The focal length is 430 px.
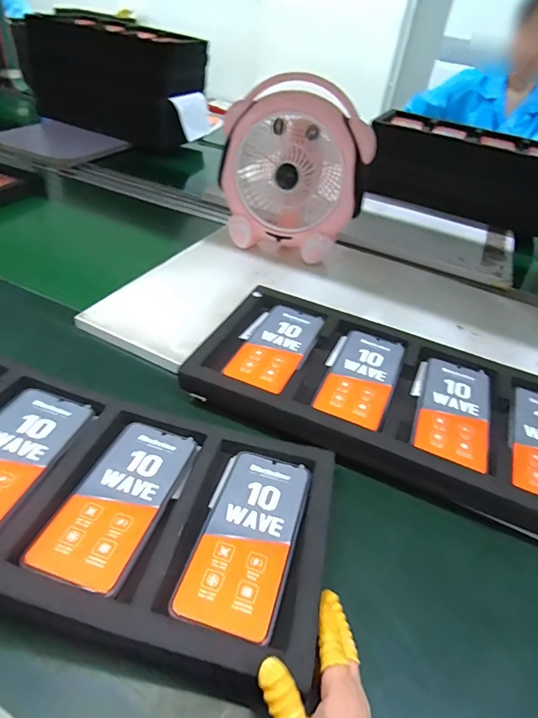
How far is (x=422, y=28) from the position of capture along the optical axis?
192.7cm

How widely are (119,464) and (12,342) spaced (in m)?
0.311

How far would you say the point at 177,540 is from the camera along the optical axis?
1.172 ft

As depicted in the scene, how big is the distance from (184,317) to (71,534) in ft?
1.104

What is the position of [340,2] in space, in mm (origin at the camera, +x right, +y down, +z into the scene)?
(351, -1751, 2120)

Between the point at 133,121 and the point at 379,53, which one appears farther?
the point at 379,53

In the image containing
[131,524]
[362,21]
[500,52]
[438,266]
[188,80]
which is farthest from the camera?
[362,21]

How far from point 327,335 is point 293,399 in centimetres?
13.7

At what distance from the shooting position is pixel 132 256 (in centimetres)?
121.5

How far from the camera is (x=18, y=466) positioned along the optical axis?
39.2 centimetres

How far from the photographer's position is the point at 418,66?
2014 mm

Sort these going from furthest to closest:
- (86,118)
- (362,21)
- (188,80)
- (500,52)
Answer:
(362,21), (500,52), (86,118), (188,80)

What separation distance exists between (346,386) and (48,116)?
1.552 meters

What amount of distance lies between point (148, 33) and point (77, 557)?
59.01 inches

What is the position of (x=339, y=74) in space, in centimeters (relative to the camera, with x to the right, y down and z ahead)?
(37.3, -149.5, 227.3)

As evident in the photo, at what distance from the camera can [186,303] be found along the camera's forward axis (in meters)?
0.644

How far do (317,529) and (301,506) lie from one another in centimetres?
2.8

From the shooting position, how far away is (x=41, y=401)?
45.8cm

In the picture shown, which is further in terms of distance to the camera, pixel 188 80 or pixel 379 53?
pixel 379 53

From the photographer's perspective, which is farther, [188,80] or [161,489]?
[188,80]

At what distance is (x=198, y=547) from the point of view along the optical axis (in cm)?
35.9

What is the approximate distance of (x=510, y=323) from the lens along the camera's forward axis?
0.802m

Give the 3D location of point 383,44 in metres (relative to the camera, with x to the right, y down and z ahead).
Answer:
(0.549, -1.503, 2.063)
